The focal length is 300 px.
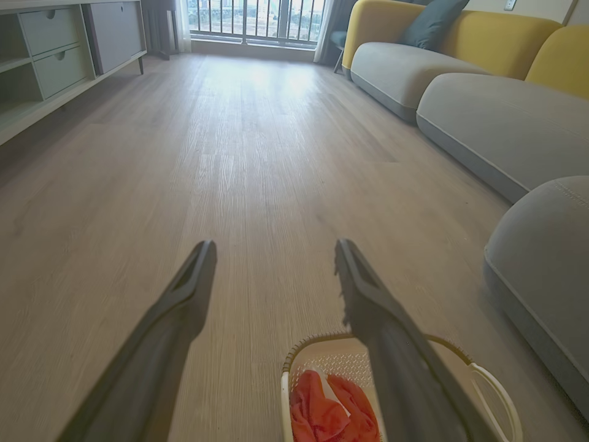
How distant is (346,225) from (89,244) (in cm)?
74.7

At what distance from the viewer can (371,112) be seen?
2.046 m

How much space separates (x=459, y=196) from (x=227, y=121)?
1.198 m

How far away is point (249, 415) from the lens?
1.685ft

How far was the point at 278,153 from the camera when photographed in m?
1.368

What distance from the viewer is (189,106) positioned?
5.795 ft

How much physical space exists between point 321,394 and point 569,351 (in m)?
0.457

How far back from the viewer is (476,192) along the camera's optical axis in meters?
1.259

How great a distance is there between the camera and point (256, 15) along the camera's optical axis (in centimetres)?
327.0

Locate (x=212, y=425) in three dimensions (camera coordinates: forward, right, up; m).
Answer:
(0.494, -0.136, -0.338)

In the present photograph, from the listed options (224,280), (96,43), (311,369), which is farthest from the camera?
(96,43)

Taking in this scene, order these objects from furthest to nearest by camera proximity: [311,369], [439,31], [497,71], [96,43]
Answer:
[439,31]
[497,71]
[96,43]
[311,369]

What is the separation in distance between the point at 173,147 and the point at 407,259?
3.472 ft

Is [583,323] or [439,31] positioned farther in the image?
[439,31]

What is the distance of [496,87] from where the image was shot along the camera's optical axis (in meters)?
1.322

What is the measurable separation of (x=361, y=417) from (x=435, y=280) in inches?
17.74

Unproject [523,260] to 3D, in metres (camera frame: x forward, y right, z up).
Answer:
(0.630, 0.473, -0.082)

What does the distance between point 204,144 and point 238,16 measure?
8.860 ft

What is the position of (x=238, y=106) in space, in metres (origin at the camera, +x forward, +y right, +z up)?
(1.865, -0.354, 0.724)

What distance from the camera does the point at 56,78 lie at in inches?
44.73

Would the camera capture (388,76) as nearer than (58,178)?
No

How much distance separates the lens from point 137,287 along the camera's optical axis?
27.43 inches
